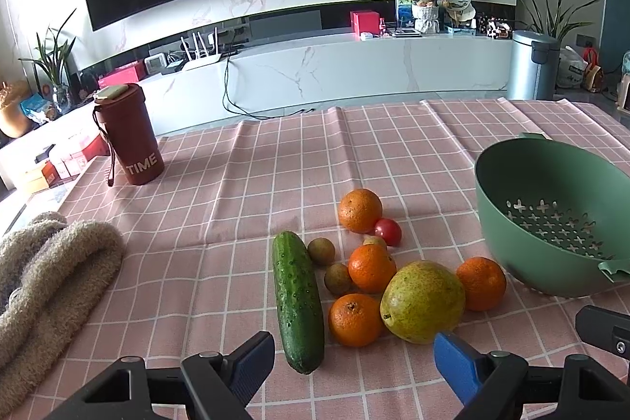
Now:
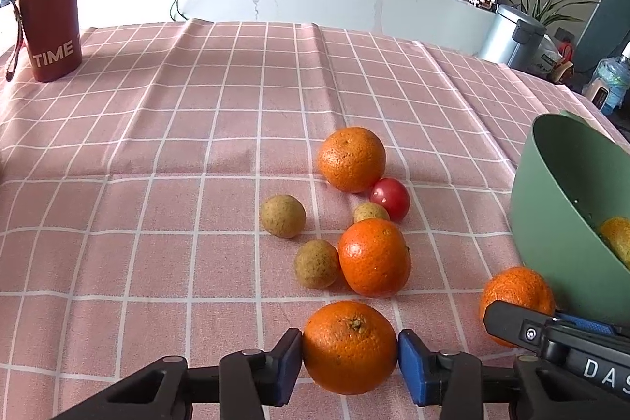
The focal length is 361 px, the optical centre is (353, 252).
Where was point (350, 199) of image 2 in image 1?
[365, 237]
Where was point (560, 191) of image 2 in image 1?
[485, 199]
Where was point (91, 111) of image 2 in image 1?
[183, 204]
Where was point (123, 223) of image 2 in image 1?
[220, 271]
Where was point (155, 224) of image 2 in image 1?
[240, 270]
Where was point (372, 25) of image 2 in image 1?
[407, 82]
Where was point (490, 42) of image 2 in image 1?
[515, 70]
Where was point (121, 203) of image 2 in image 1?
[217, 260]
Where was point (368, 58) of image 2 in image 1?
[381, 128]
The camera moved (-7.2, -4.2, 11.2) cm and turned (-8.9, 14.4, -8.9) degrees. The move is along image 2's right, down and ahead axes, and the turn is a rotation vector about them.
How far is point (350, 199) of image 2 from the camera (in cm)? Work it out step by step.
Same point in image 1: (365, 237)
Lens distortion: small
With the camera's turn undone = (365, 237) rotated by (8.9, -14.4, 8.9) degrees = (279, 174)
Shift in x = 279 − 350 = -71 px
Pixels from centre = 279 − 353 = -74 px
Depth = (focal length × move right − pixels from centre × move ahead) ÷ shift = (361 × (-7.2) − (-74) × 11.2) ÷ (-71) = (-2599.2 − (-828.8)) ÷ (-71) = -1770.4 ÷ (-71) = 24.9 cm
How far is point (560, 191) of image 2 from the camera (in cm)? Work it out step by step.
Same point in image 1: (485, 199)
Lens distortion: too large to triangulate
Estimated depth ≈ 18.0 cm
